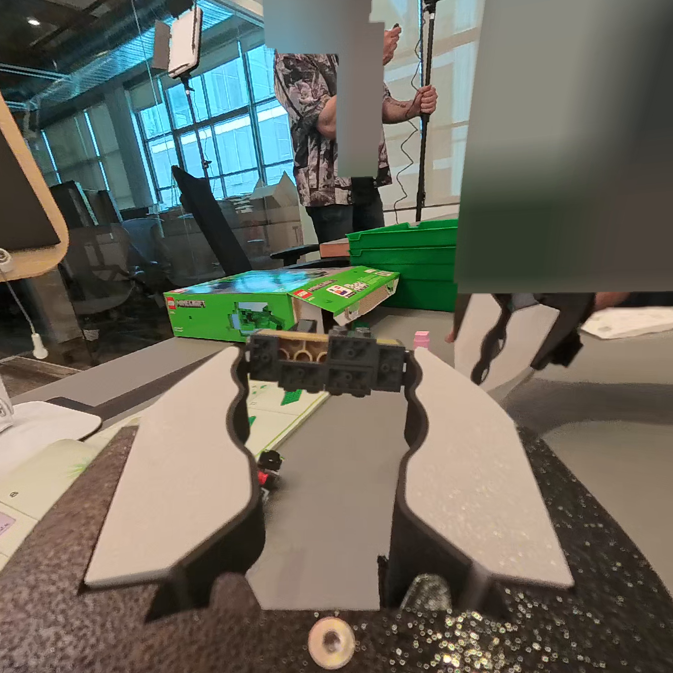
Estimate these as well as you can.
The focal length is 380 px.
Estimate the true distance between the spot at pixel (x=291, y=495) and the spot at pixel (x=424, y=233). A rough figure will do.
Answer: 47 centimeters.
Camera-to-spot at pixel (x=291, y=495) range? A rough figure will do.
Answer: 24 centimeters.
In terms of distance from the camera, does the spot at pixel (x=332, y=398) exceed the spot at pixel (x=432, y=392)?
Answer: Yep.
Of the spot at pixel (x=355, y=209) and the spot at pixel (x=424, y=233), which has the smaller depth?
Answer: The spot at pixel (x=424, y=233).
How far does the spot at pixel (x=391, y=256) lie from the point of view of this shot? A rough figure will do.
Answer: 66 centimeters.
